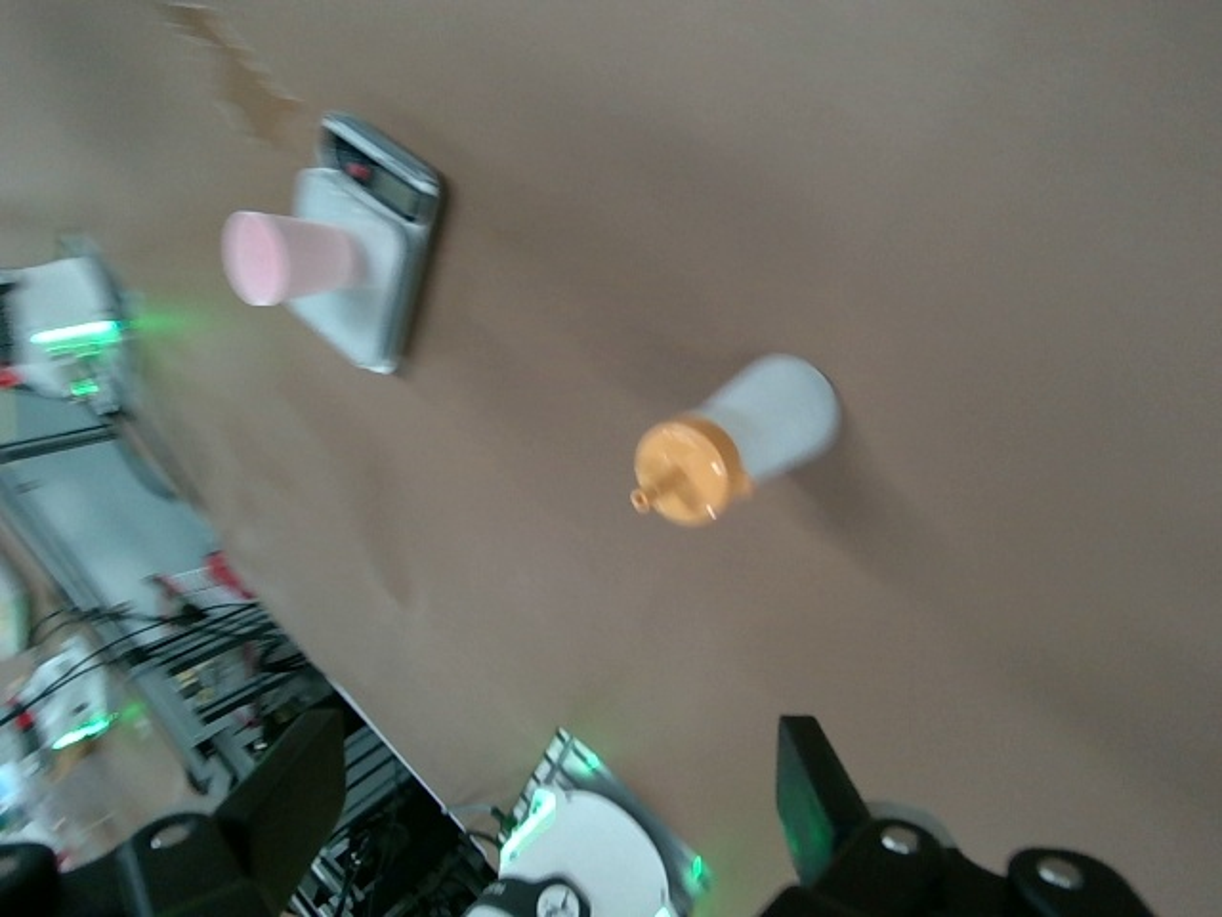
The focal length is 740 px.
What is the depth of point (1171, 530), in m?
0.40
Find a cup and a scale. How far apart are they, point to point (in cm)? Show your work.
Cup: at (277, 256), depth: about 59.2 cm
Scale: at (371, 190), depth: about 65.1 cm
Difference in the image plane: about 9.4 cm
Depth difference = 65.1 - 59.2 = 5.9 cm
Straight-line distance = sqrt(difference in the image plane^2 + depth difference^2) = sqrt(9.4^2 + 5.9^2) = 11.1 cm
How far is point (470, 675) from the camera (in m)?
0.79
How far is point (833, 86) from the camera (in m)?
0.43
